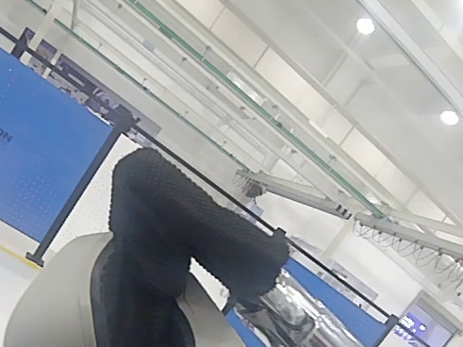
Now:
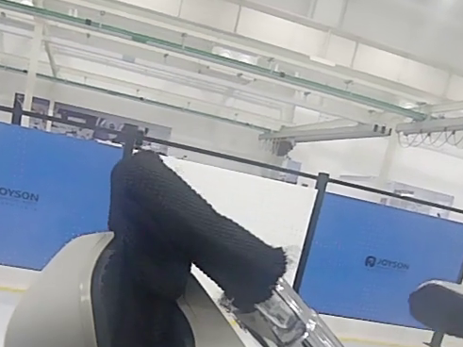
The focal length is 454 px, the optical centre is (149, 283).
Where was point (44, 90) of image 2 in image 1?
[56, 38]
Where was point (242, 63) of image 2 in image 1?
[249, 99]
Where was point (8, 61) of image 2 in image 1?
out of view
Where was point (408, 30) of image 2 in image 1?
[399, 135]
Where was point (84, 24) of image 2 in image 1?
out of view
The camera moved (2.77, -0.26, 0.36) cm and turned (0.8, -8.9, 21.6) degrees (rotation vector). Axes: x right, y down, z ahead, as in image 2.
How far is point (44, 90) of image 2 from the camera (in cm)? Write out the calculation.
Match in image 1: (56, 38)
Lens distortion: too large to triangulate
Estimated depth ≈ 582.8 cm
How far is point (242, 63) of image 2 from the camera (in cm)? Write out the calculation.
Match in image 1: (249, 99)
Lens distortion: small
With the camera's turn undone = (249, 99) rotated by (-0.8, 8.9, -21.6) degrees = (246, 62)
Parallax in x = 246 − 242 = 4 px, too small to triangulate
Estimated depth ≈ 558.4 cm
